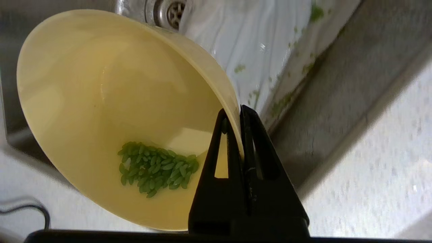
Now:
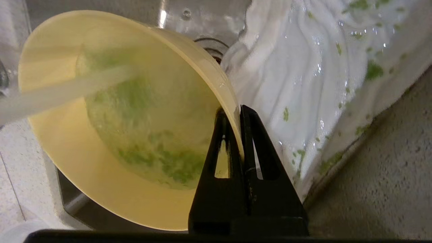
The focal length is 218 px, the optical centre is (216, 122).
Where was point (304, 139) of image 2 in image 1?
[259, 80]
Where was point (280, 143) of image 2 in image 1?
[237, 86]
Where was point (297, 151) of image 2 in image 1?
[252, 92]
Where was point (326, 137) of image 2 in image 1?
[278, 77]
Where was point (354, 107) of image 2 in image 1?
[301, 47]
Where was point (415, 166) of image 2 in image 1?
[343, 76]
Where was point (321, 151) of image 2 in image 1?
[273, 91]
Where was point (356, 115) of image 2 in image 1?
[302, 55]
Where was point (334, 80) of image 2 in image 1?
[284, 21]
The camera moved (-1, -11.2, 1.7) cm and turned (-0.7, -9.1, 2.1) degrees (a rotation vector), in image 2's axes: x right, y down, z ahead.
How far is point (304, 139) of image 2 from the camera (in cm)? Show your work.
Same point in image 1: (259, 80)
Lens distortion: small
Without the rotation = (259, 80) rotated by (0.7, 9.1, -2.1) degrees = (295, 73)
Disparity in y = 73 - 139 = -66 px
Pixels from centre = 73 - 122 = -49 px
Depth = (focal length · move down - pixels from centre · move ahead) / disparity = (218 · (-11.2) - (-49) · 1.7) / (-66) = (-2441.6 - (-83.3)) / (-66) = -2358.3 / (-66) = 35.7 cm
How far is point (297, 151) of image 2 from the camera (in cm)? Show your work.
Same point in image 1: (252, 92)
Lens distortion: small
Without the rotation = (252, 92) rotated by (0.7, 9.1, -2.1) degrees = (288, 86)
Disparity in y = 86 - 151 = -65 px
Pixels from centre = 86 - 122 = -36 px
Depth = (focal length · move down - pixels from centre · move ahead) / disparity = (218 · (-11.2) - (-36) · 1.7) / (-65) = (-2441.6 - (-61.2)) / (-65) = -2380.4 / (-65) = 36.6 cm
